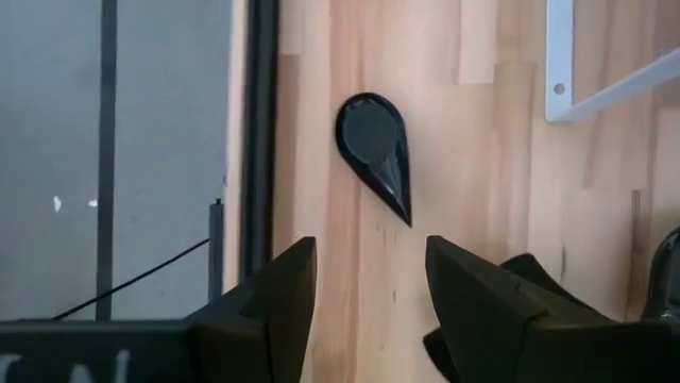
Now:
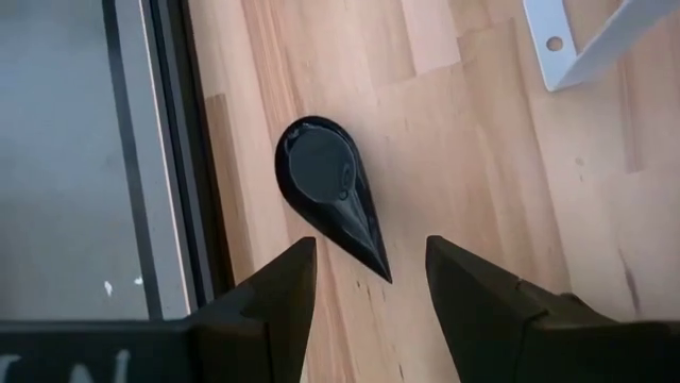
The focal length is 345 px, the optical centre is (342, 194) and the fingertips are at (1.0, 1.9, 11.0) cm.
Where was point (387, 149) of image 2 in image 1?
[424, 133]
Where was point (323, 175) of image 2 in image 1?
[373, 140]
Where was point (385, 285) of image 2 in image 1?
[402, 229]
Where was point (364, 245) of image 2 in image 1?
[395, 198]
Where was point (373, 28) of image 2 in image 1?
[434, 38]
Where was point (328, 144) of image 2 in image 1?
[381, 119]
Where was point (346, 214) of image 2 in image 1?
[386, 173]
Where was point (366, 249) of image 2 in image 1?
[395, 201]
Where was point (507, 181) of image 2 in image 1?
[503, 178]
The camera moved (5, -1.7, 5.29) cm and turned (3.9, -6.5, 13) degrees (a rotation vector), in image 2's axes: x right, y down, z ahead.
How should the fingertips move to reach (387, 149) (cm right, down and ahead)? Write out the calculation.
Same point in image 1: (424, 133)
Lens distortion: small
Corrected for the turn = (424, 133) rotated by (-3.9, 6.5, -13) degrees = (451, 134)
Shift in x = 451 - 387 = 64 px
Pixels from centre = 451 - 342 = 109 px
Depth = (focal length * move right - pixels from centre * move ahead) / shift = (345 * 5 - 109 * 5.29) / 64 = (1725 - 576.61) / 64 = 1148.39 / 64 = 17.9 cm
Right of the camera = (x - centre x) * depth / focal length = (387 - 342) * 17.9 / 345 = 2.3 cm
Down from the camera = (y - centre y) * depth / focal length = (149 - 194) * 17.9 / 345 = -2.3 cm
From the fingertips = (right, down, depth) - fingertips = (2.3, -2.3, 17.9) - (1.0, 1.9, 11.0) = (1.3, -4.2, 6.9) cm
Between the fingers? no
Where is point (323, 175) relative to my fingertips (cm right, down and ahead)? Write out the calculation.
Same point in image 1: (373, 140)
Lens distortion: small
Corrected for the turn = (373, 140) rotated by (-3.9, 6.5, -13) degrees = (402, 153)
Shift in x = 402 - 323 = 79 px
Pixels from centre = 402 - 342 = 60 px
Depth = (focal length * move right - pixels from centre * move ahead) / shift = (345 * 5 - 60 * 5.29) / 79 = (1725 - 317.4) / 79 = 1407.6 / 79 = 17.8 cm
Right of the camera = (x - centre x) * depth / focal length = (323 - 342) * 17.8 / 345 = -1.0 cm
Down from the camera = (y - centre y) * depth / focal length = (175 - 194) * 17.8 / 345 = -1.0 cm
From the fingertips = (right, down, depth) - fingertips = (-1.0, -1.0, 17.8) - (1.0, 1.9, 11.0) = (-2.0, -2.9, 6.8) cm
Between the fingers? no
